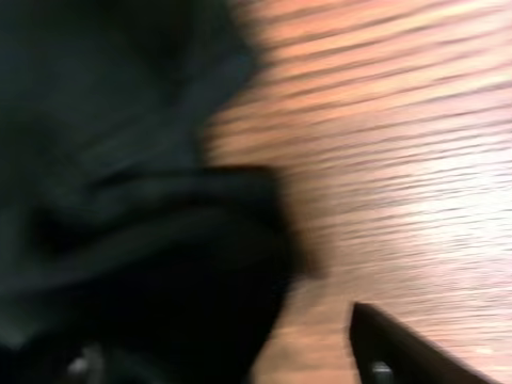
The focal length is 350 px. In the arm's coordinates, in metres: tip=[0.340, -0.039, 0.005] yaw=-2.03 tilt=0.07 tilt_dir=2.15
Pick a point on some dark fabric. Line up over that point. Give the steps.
Dark fabric: at (82, 243)
Spot straight below the gripper: (235, 287)
Offset right in the picture ~ -0.046 m
Offset up in the picture ~ 0.013 m
Picture right, in the arm's axes = (cos(yaw), sin(yaw)) = (cos(-2.03), sin(-2.03)) = (-0.443, -0.896)
Picture up, in the arm's axes = (-sin(yaw), cos(yaw)) = (0.896, -0.443)
Move = offset right * picture right + offset up * picture up = -0.046 * (-0.443, -0.896) + 0.013 * (0.896, -0.443) = (0.032, 0.035) m
Target = tip + move = (0.340, -0.039) + (0.032, 0.035) = (0.372, -0.004) m
Distance to move = sqrt(0.032**2 + 0.035**2) = 0.047 m
Lined up before moving (within 0.02 m)? 0.047 >= 0.02, so no
